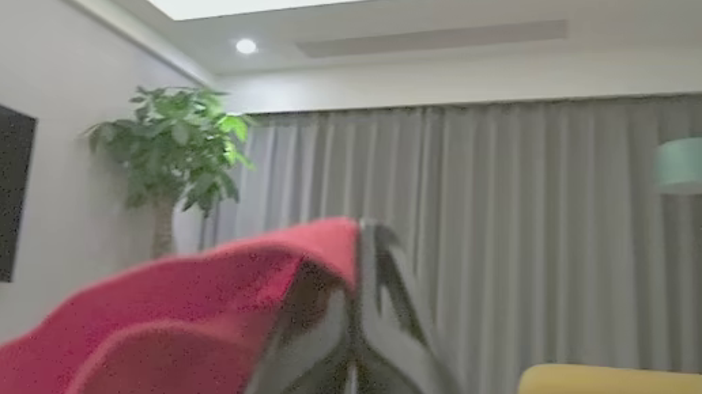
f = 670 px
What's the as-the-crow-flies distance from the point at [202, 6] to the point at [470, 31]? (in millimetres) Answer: 1388
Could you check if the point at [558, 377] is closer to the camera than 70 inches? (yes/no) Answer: No.
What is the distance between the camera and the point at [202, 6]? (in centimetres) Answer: 332.5
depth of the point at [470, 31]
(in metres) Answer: 3.536
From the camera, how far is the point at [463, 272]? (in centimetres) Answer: 365.3
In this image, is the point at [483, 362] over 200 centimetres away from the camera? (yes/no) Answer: Yes.
